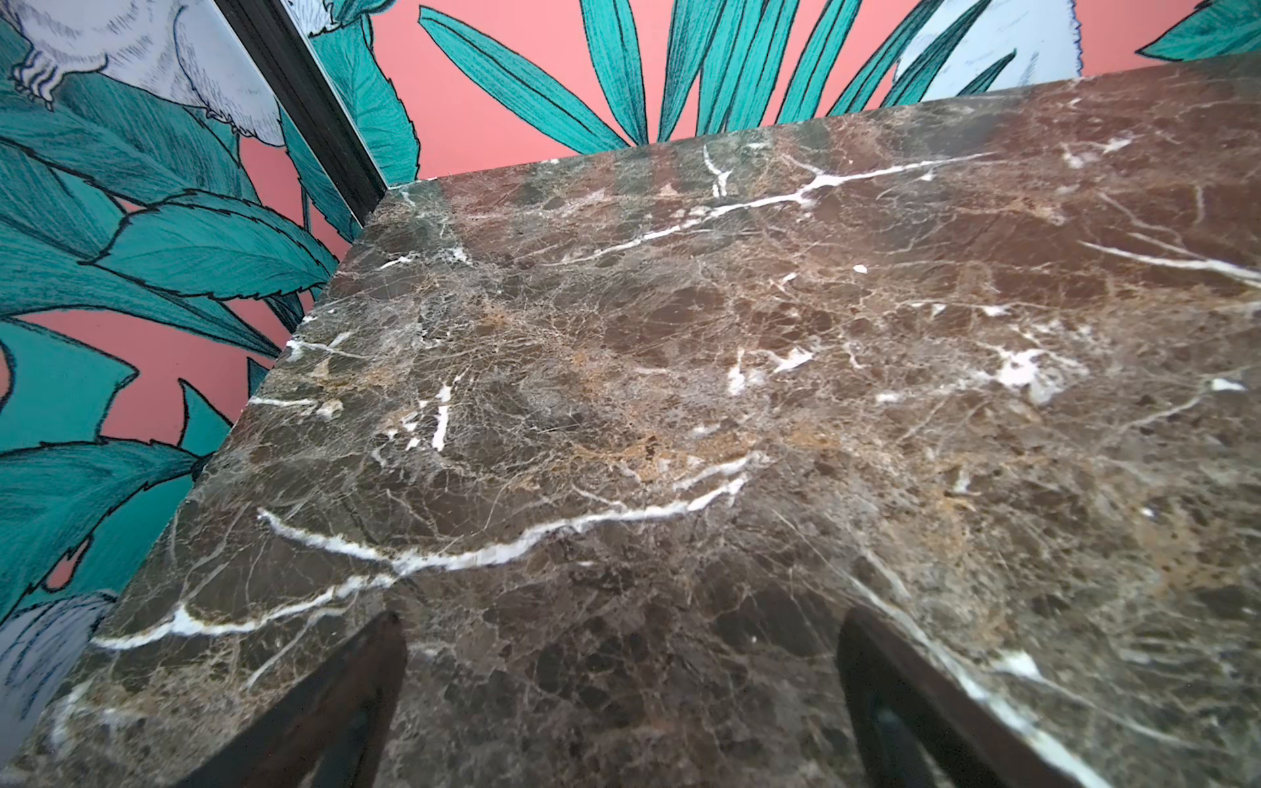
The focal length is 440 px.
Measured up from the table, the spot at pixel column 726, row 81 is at 20 millimeters.
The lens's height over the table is 170 millimeters.
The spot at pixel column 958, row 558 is 0 millimeters above the table.
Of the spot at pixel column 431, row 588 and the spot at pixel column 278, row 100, the spot at pixel column 278, row 100 is higher.
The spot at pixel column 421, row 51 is 79 millimeters above the table.
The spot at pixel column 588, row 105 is 21 millimeters above the table.
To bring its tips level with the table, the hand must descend 67 millimeters.
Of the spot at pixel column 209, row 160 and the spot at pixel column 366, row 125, the spot at pixel column 209, row 160 is higher.
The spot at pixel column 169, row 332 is 24 millimeters above the table.
